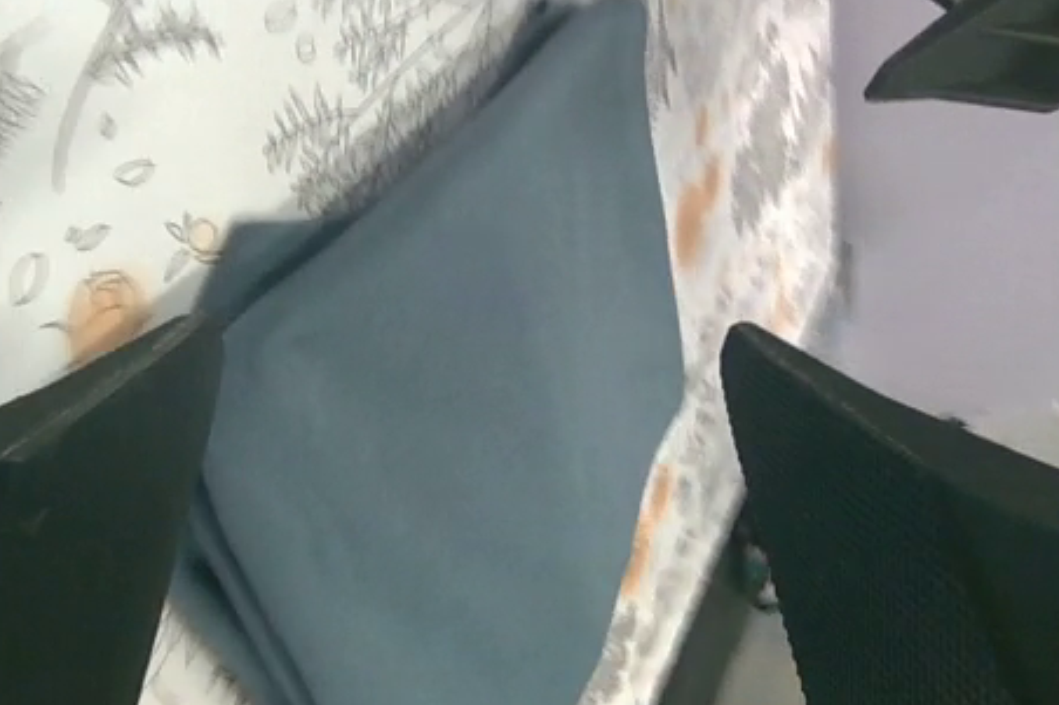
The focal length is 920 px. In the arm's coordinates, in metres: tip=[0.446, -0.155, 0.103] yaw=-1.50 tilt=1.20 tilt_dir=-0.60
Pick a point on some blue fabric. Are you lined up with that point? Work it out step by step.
Blue fabric: pixel (451, 397)
Spot straight below the gripper: (136, 300)
Error right in the image ≈ 0.081 m
Error up in the image ≈ -0.034 m
Image right, in the arm's axes = (cos(yaw), sin(yaw)) = (cos(-1.50), sin(-1.50)) = (0.071, -0.997)
Image up, in the arm's axes = (-sin(yaw), cos(yaw)) = (0.997, 0.071)
Move = error right × image right + error up × image up = 0.081 × (0.071, -0.997) + (-0.034) × (0.997, 0.071) = (-0.028, -0.083) m
New position = tip + move = (0.446, -0.155) + (-0.028, -0.083) = (0.418, -0.238) m
Distance to move = √((-0.028)² + (-0.083)²) = 0.088 m
Lined up (within 0.02 m)? 0.088 ≥ 0.02, so no
